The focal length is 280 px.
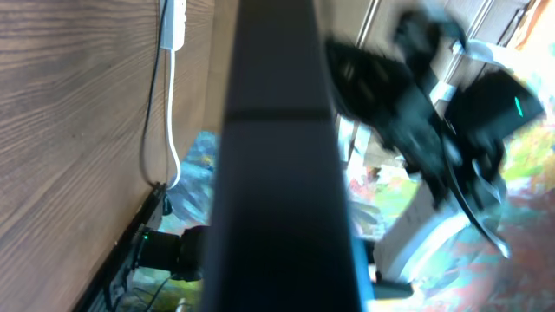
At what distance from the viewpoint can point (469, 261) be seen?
1.364 m

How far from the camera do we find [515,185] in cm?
113.1

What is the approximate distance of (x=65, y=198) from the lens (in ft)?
0.993

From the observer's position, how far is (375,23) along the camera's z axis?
82.7 cm

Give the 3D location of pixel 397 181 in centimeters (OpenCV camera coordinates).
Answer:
(47.5, 10.0, 112.5)

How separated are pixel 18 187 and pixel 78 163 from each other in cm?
7.9

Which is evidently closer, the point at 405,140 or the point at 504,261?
the point at 405,140

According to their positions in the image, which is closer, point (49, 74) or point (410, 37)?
point (49, 74)

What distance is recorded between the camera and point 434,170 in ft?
1.013

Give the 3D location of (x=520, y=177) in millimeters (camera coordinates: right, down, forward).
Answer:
(962, 82, 1108)

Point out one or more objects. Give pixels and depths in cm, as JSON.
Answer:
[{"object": "socket", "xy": [173, 21], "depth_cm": 45.0}]

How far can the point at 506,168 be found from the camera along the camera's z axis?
1.088 meters

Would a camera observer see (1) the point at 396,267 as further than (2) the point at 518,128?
Yes

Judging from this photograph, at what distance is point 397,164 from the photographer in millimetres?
1082

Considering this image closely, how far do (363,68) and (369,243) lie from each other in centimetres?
34.2

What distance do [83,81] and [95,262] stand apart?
0.262 metres

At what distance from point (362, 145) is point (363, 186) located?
0.648ft

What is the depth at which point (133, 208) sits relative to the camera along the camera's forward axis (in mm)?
499
